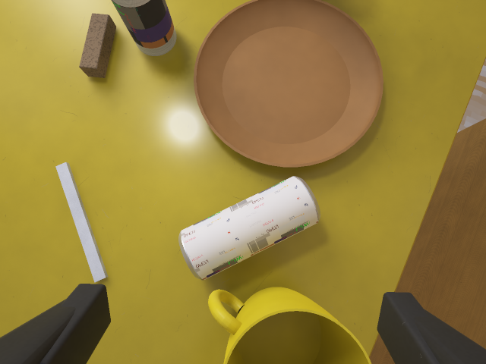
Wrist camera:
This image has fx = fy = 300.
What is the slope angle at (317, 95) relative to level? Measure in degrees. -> 0
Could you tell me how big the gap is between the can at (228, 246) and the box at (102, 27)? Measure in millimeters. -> 211
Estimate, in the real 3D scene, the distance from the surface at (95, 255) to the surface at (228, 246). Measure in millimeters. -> 151
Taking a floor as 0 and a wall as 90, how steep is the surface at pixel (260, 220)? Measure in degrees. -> 1
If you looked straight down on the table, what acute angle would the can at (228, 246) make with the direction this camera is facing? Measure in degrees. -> 66
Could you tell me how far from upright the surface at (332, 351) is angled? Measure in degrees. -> 4
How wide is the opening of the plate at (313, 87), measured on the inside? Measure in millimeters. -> 207
